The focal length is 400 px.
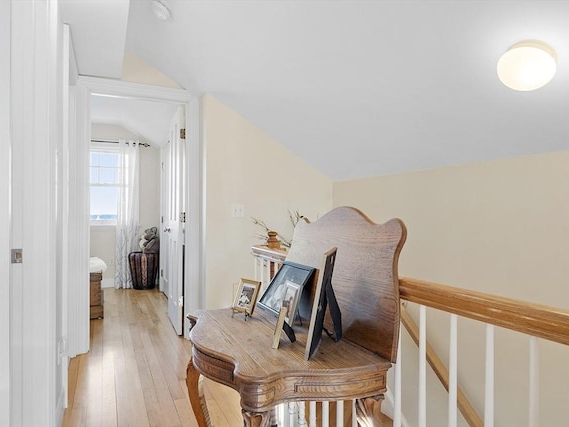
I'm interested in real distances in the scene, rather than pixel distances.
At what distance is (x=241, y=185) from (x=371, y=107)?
1.38 meters

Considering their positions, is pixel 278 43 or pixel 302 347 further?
pixel 278 43

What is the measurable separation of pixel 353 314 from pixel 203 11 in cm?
215

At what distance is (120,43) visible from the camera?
267cm

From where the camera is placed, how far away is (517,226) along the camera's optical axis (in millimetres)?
2154

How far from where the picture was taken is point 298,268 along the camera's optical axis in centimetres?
132

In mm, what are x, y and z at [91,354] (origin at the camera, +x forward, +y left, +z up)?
(3201, 1538, -1124)

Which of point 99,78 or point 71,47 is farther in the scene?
point 99,78

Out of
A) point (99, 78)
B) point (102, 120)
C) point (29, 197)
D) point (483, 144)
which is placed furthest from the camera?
point (102, 120)

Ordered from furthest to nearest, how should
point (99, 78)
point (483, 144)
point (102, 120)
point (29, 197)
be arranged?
1. point (102, 120)
2. point (99, 78)
3. point (483, 144)
4. point (29, 197)

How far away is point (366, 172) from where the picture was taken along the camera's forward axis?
323 centimetres

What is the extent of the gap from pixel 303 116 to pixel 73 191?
189 centimetres

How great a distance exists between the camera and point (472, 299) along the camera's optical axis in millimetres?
939

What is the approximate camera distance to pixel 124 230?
20.2ft

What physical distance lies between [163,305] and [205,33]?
11.0ft

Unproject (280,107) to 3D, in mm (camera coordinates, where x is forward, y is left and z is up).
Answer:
(3053, 31, 805)

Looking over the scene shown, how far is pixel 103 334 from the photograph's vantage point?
371cm

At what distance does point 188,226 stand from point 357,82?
6.38ft

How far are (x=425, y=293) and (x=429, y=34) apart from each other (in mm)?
1290

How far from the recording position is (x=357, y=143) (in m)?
2.92

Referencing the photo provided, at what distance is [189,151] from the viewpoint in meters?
3.56

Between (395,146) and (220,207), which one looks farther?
(220,207)

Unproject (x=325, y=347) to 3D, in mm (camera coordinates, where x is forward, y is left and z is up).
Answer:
(1163, -119, -388)
